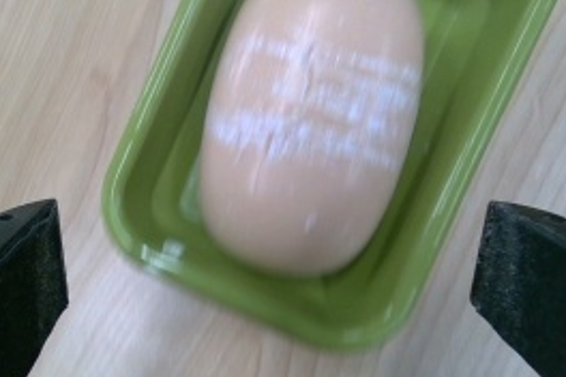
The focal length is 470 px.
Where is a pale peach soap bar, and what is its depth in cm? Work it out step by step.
Location: (314, 108)
Edge pixels: (213, 92), (409, 137)
Span in the image = sqrt((409 - 213)^2 + (137 - 92)^2) = 201 px
Physical span ≈ 5.4 cm
Distance from the camera = focal length * physical span / span in the image = 470 * 5.4 / 201 = 12.6 cm
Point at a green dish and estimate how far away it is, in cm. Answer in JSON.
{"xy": [507, 86], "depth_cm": 12.1}
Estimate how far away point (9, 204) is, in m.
0.171
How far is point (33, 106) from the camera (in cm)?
16.9
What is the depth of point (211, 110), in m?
0.127
